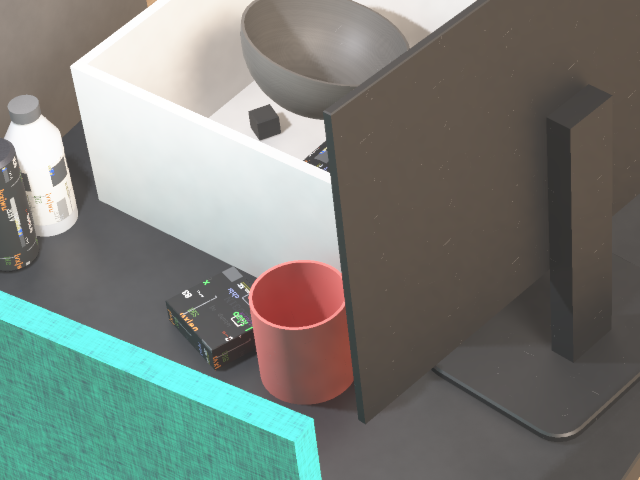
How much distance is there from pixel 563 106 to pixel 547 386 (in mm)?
277

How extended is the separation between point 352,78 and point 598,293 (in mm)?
360

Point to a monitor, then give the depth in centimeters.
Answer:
(495, 208), 169.3 centimeters

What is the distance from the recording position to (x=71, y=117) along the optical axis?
252.2 centimetres

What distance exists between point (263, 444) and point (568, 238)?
0.628m

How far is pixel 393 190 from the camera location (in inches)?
61.88

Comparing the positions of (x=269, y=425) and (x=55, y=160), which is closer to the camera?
(x=269, y=425)

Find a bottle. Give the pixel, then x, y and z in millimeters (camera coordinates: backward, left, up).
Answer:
(42, 167), at (-2005, 269, 70)

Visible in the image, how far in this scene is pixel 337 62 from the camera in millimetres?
2045

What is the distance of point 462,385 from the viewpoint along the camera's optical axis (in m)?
1.848

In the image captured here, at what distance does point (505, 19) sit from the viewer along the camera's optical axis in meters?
1.585

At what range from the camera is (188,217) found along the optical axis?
6.581 ft

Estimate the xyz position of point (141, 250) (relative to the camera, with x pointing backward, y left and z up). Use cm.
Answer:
(-203.4, 17.5, -1.0)

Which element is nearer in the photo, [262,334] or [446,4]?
[262,334]

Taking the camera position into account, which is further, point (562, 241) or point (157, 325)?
point (157, 325)

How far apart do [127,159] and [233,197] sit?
0.140m

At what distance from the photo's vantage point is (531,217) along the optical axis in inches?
68.59

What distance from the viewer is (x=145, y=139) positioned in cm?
197.4

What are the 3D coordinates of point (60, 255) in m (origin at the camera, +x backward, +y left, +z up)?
(-2.040, 0.256, -0.015)
